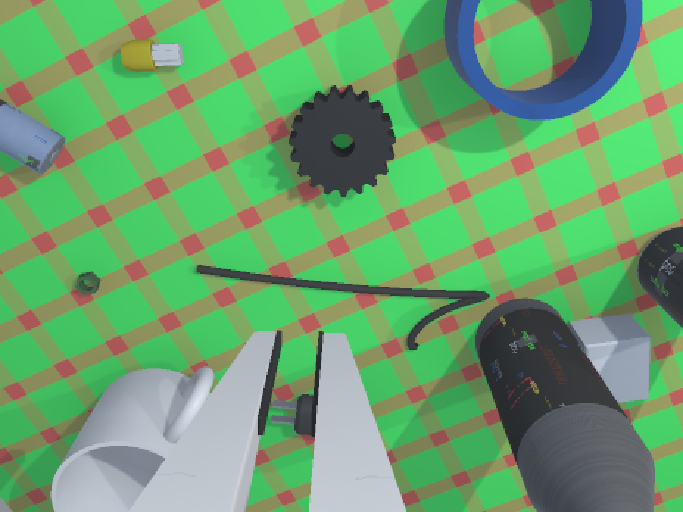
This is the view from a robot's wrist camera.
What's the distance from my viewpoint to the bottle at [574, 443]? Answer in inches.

11.9 inches.

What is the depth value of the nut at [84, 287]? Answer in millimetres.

423 millimetres.

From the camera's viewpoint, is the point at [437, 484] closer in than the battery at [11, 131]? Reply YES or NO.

NO.

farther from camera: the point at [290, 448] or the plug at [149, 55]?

The point at [290, 448].

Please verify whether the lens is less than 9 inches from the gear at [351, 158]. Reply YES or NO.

NO.

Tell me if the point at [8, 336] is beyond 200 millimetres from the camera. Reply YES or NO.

YES.

